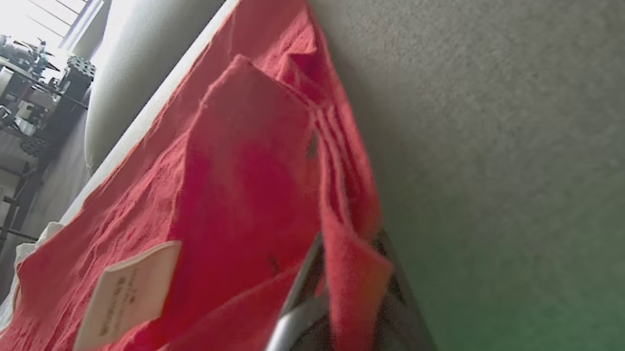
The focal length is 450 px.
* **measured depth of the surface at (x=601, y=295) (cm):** 9
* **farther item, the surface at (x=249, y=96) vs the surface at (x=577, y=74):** surface at (x=249, y=96)
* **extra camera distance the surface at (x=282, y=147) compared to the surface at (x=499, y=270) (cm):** 4
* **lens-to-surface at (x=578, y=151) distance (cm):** 10
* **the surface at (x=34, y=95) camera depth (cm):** 272
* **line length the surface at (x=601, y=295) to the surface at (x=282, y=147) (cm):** 9
